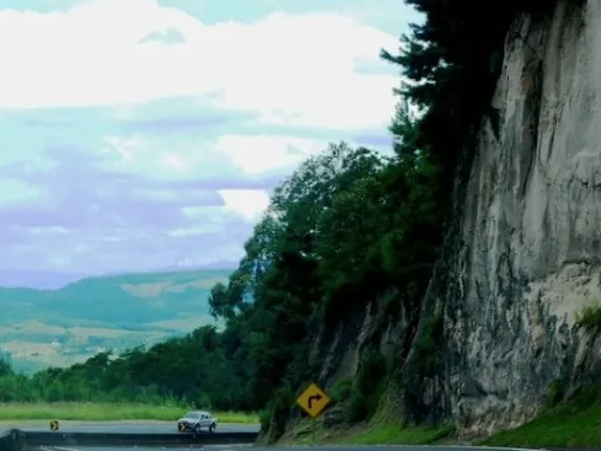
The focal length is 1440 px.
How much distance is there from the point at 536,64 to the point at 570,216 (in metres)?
5.43

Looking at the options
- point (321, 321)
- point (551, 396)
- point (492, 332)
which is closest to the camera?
point (551, 396)

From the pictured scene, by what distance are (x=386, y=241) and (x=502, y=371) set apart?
25.5 meters

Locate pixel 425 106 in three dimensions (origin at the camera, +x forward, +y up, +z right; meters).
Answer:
(62.01, 5.15, 5.42)

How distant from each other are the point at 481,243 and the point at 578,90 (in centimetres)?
798

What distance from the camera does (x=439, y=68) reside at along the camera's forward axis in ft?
192

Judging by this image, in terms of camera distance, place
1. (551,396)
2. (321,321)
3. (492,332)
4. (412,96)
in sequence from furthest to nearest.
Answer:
(321,321) → (412,96) → (492,332) → (551,396)

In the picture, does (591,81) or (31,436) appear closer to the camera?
(591,81)

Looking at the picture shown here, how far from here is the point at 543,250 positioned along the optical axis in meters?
40.5

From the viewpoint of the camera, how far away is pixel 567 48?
130 feet

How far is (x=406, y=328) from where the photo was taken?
60886 mm

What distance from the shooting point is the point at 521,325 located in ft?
133

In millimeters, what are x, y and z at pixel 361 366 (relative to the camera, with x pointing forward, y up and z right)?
(62525, -6121, 2667)

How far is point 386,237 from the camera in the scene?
2637 inches

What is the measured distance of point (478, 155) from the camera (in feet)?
152

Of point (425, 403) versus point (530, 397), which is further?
point (425, 403)

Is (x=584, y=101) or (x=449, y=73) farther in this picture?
(x=449, y=73)

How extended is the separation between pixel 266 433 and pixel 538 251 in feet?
124

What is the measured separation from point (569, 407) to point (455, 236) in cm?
1470

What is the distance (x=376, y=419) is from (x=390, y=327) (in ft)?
36.0

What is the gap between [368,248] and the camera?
75910 mm

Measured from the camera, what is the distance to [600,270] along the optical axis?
122 ft

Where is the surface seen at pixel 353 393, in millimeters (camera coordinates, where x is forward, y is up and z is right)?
(60725, -7077, 2228)
